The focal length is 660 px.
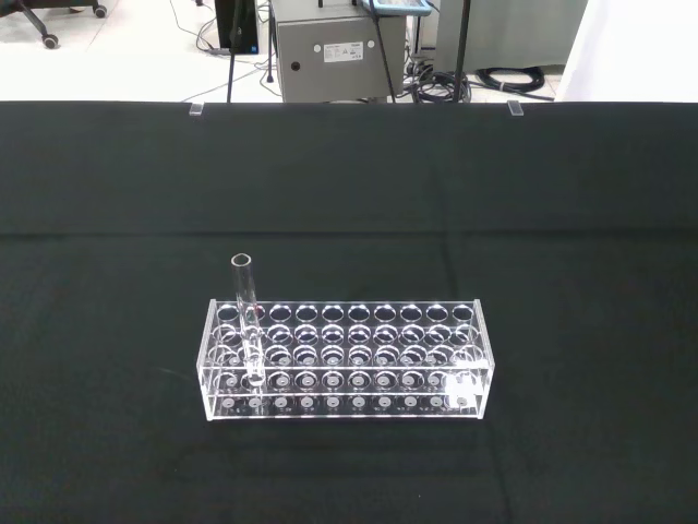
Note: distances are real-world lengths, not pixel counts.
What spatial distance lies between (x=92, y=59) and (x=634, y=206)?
8.350 ft

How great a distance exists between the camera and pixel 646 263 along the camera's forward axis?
762 mm

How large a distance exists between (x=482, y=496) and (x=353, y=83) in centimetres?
165.8

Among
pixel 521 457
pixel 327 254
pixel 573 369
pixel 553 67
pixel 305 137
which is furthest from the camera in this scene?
pixel 553 67

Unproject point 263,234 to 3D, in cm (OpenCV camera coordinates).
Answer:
(-10.6, -3.5, 79.9)

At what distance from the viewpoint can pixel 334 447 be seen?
577 millimetres

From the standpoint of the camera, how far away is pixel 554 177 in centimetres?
89.4

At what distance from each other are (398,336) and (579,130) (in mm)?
552

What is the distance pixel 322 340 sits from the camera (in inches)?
23.60

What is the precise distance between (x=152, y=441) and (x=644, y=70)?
149.8cm

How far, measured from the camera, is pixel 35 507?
0.534 m

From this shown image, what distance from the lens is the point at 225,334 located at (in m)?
0.617

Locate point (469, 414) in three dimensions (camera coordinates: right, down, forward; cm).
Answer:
(10.6, 13.6, 60.2)

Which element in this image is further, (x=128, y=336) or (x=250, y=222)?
(x=250, y=222)

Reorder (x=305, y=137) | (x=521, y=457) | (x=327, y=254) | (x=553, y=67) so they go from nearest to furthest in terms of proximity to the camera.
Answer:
(x=521, y=457) → (x=327, y=254) → (x=305, y=137) → (x=553, y=67)

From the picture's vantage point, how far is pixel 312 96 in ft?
6.647

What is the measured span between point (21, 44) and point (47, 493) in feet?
9.442

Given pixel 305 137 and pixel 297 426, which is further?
pixel 305 137

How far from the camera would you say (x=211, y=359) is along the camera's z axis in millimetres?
578

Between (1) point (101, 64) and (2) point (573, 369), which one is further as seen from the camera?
(1) point (101, 64)

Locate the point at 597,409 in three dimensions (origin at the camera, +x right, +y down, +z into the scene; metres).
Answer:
(0.222, 0.133, 0.609)

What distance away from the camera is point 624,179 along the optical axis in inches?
35.05

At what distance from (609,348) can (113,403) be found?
47.6 cm
